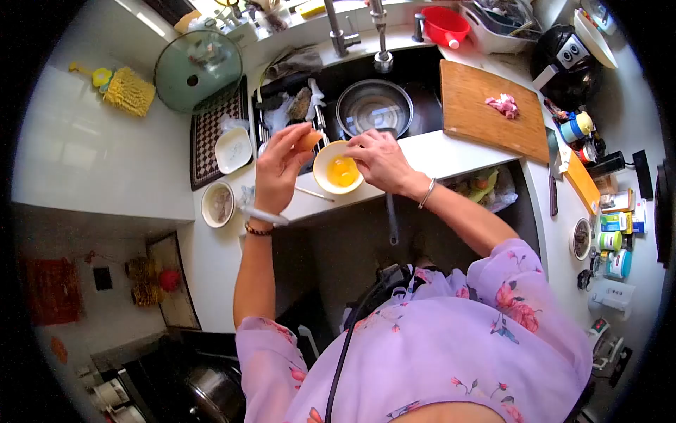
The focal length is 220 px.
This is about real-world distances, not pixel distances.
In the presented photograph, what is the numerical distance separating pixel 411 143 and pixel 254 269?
480 mm

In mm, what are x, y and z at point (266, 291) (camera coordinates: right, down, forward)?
(-123, 126, 319)

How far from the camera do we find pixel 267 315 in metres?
0.33

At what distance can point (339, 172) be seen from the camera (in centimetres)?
55.8

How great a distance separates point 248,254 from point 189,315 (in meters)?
0.67

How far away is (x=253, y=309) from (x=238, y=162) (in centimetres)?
50.9

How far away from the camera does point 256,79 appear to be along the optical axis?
2.178 ft

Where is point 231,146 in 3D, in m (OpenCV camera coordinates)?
(-0.374, -0.225, 0.637)

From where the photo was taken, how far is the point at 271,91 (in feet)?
2.21

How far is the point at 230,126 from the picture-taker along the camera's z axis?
609mm

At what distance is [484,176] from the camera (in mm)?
596

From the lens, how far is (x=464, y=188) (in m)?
0.62

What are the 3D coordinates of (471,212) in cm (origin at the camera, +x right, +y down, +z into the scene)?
(20.1, -0.1, 29.7)

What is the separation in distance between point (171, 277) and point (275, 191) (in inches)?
30.40

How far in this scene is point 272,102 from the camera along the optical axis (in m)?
0.68

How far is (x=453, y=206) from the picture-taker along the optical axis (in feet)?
1.01
